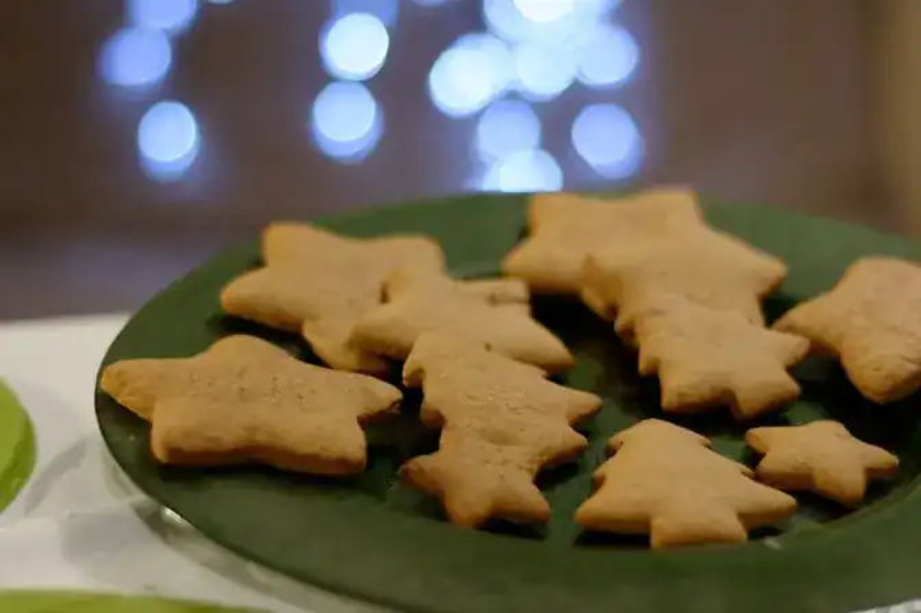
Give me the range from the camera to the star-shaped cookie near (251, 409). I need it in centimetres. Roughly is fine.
about 49 centimetres
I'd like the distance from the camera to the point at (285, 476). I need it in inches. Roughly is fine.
about 19 inches
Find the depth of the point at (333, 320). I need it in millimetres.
about 533 millimetres
